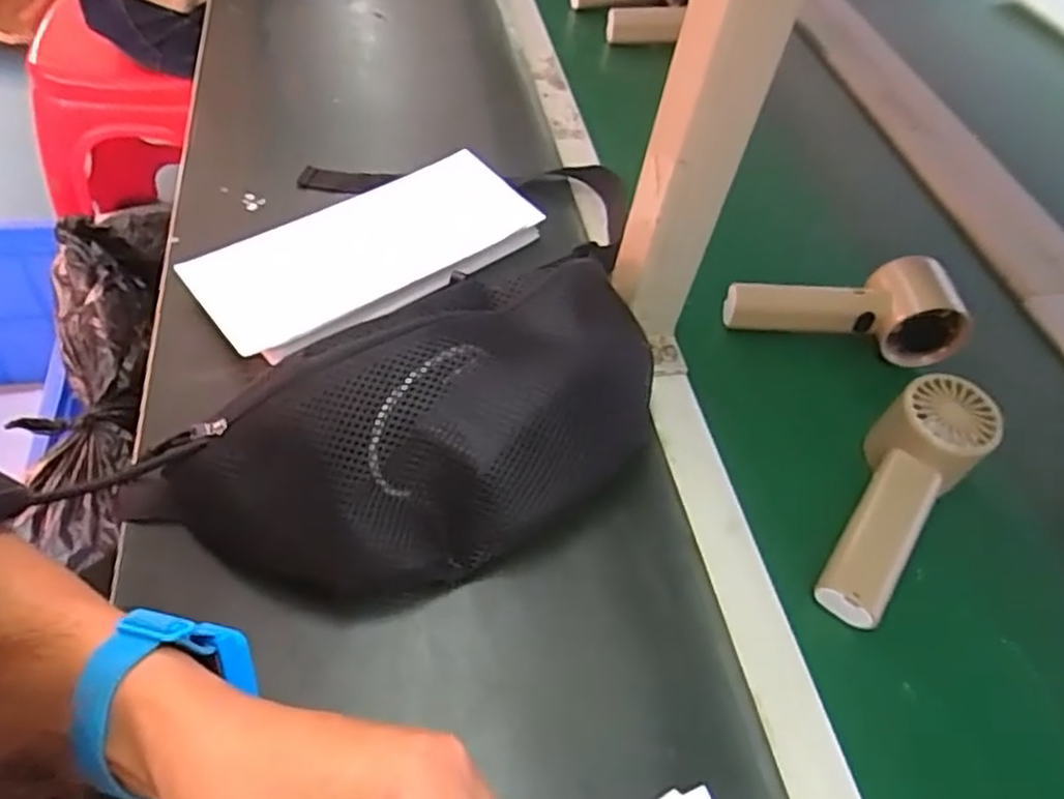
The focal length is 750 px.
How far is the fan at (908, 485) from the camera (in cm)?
42.5
